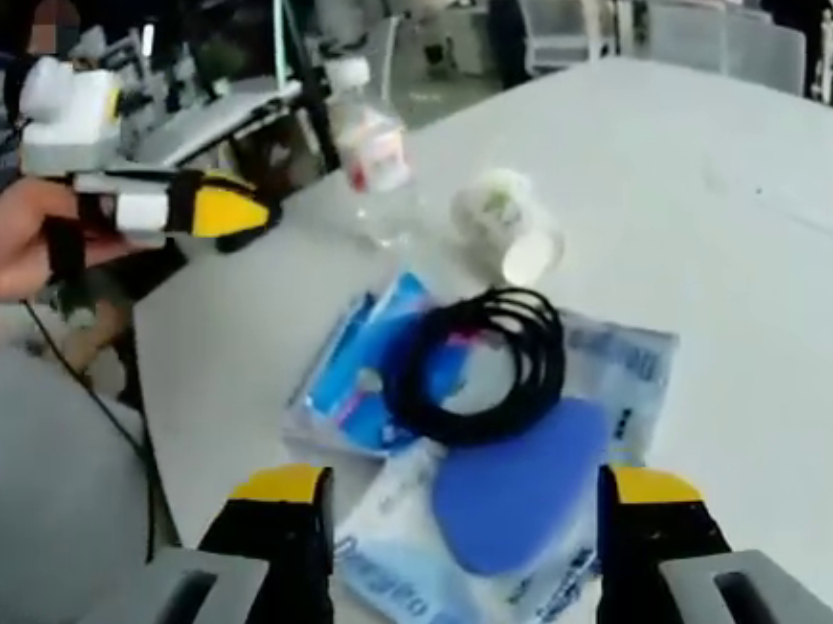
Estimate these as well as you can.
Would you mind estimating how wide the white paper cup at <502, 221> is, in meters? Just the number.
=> 0.060
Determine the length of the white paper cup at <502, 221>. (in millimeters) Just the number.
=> 92
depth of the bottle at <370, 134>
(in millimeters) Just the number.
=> 311
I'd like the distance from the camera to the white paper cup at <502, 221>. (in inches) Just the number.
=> 11.5
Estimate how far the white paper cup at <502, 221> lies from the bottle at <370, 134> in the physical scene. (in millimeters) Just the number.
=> 131
